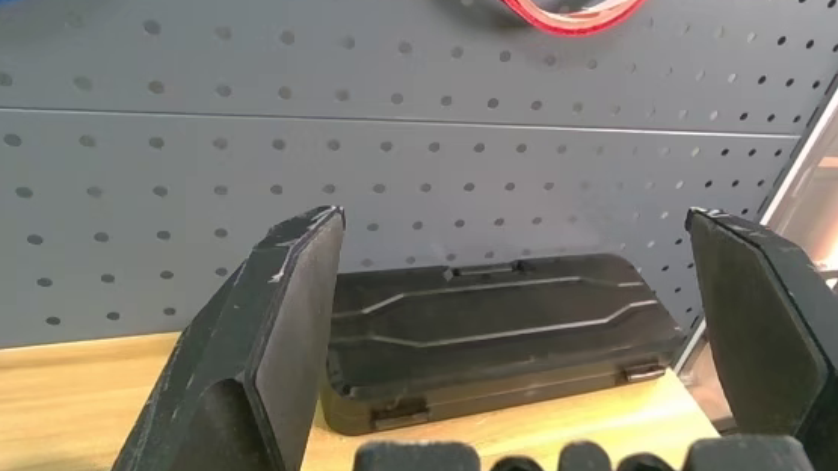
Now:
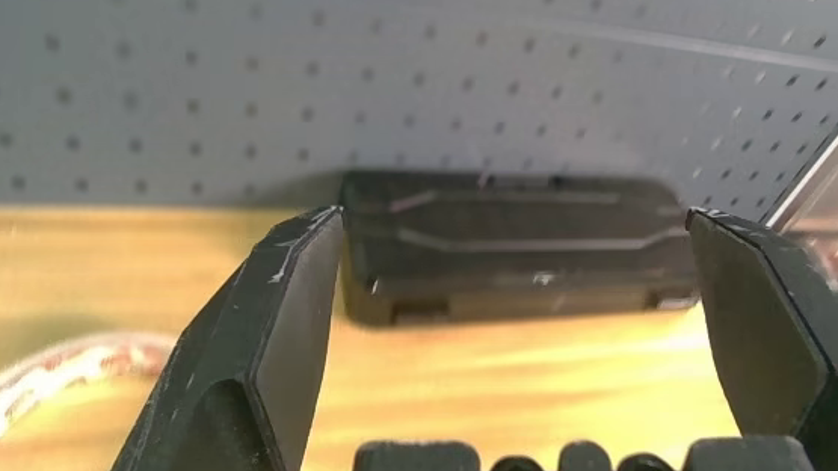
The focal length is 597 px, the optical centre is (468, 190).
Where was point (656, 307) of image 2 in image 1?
[626, 381]
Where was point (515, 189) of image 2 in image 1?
[480, 280]
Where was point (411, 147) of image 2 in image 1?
[377, 250]
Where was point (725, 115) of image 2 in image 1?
[669, 189]
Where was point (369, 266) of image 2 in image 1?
[344, 374]
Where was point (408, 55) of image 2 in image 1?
[366, 168]
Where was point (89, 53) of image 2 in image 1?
[61, 197]
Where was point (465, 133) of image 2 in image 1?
[427, 232]
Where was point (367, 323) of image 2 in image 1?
[347, 431]
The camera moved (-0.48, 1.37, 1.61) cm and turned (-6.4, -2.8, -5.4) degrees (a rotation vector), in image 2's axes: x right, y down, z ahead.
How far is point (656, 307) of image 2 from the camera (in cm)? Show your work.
Match in image 1: (626, 381)
Lens distortion: small
With the camera's turn undone = (626, 381) rotated by (6.4, 2.8, 5.4) degrees = (637, 327)
Disparity in y = 327 - 307 = 20 px
Pixels from centre = 327 - 190 = 137 px
Depth = (focal length × move down - pixels from centre × move ahead) / disparity = (597 × 1.37 - 137 × 1.61) / 20 = (817.89 - 220.57) / 20 = 597.32 / 20 = 29.9 cm
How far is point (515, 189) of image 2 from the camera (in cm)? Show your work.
Match in image 1: (480, 280)
Lens distortion: small
With the camera's turn undone = (480, 280) rotated by (6.4, 2.8, 5.4) degrees = (504, 215)
Disparity in y = 215 - 189 = 26 px
Pixels from centre = 215 - 190 = 25 px
Depth = (focal length × move down - pixels from centre × move ahead) / disparity = (597 × 1.37 - 25 × 1.61) / 26 = (817.89 - 40.25) / 26 = 777.64 / 26 = 29.9 cm
